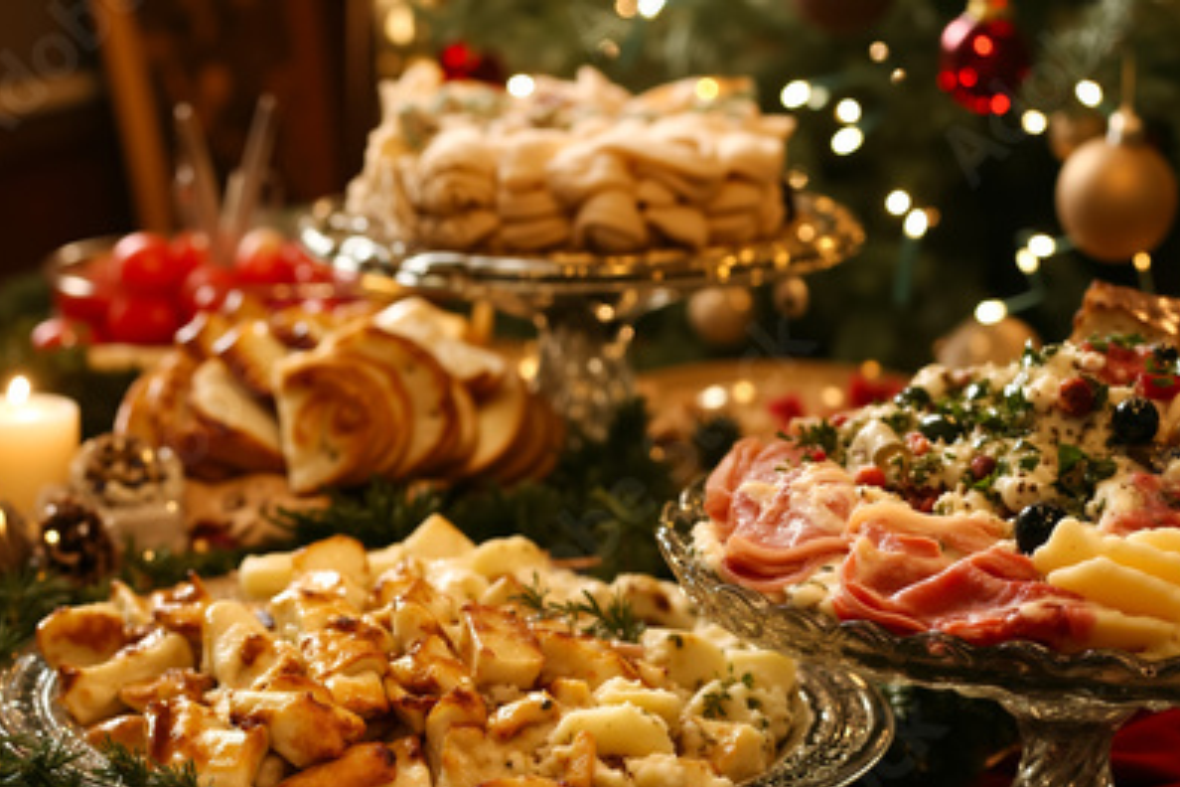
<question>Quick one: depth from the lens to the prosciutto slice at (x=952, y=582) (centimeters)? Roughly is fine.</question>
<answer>Around 104 centimeters.</answer>
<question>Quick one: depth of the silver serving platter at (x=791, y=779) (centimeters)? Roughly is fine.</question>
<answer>Around 108 centimeters.</answer>
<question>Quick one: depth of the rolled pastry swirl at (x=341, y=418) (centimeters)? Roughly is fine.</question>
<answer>Around 148 centimeters.</answer>
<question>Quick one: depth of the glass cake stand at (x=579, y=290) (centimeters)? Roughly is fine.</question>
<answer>Around 149 centimeters.</answer>
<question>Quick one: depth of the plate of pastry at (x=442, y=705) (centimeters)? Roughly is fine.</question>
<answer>Around 109 centimeters.</answer>
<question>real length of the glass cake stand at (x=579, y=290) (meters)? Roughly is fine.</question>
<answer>Maybe 0.30 meters.</answer>
